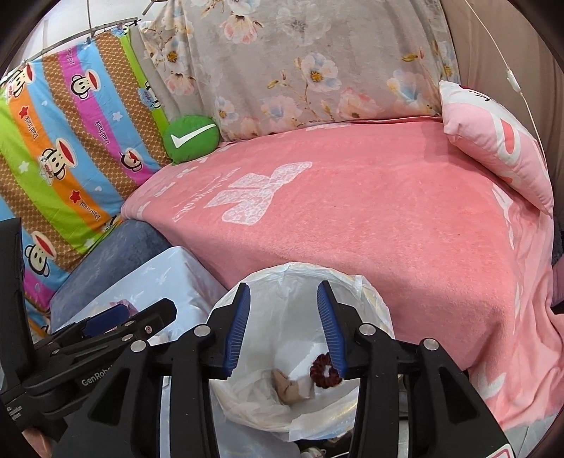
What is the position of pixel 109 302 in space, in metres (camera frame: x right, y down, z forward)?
(-0.474, 0.179, 0.434)

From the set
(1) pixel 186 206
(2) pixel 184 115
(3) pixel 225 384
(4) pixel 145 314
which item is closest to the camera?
(4) pixel 145 314

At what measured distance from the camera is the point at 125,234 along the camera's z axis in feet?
2.597

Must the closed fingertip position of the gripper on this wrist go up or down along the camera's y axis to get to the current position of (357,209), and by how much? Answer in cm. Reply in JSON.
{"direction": "up", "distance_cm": 8.4}

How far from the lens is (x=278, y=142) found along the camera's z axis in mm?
797

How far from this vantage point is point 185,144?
109.5 centimetres

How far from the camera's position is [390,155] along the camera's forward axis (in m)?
0.465

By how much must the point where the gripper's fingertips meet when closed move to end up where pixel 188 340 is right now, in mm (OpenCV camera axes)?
(-39, 5, -56)

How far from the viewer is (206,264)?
0.569 metres

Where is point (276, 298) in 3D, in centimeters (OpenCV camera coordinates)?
(-1.2, 10.7, 36.9)

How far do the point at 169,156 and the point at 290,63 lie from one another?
90.7 centimetres

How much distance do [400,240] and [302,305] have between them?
20.4 centimetres

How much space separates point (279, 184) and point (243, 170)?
22.7 centimetres

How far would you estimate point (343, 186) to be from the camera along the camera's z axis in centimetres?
42.9

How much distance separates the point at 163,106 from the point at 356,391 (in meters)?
1.515

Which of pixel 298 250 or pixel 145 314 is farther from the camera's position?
pixel 298 250

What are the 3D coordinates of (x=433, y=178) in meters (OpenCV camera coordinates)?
(0.299, -0.117, 0.349)

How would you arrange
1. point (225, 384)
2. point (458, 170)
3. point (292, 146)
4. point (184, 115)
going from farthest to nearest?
point (184, 115)
point (292, 146)
point (458, 170)
point (225, 384)

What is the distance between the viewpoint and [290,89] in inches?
30.03

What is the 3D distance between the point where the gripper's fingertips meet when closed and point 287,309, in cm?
27.4

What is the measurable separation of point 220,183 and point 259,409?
0.613m

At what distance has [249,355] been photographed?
34.8cm

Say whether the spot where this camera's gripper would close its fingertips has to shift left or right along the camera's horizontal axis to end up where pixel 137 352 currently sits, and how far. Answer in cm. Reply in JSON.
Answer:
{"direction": "left", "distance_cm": 5.8}

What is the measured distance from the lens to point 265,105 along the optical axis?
0.881 meters

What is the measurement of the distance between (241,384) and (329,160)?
530 mm

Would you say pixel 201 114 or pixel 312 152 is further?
pixel 201 114

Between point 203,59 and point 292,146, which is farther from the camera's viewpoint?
point 203,59
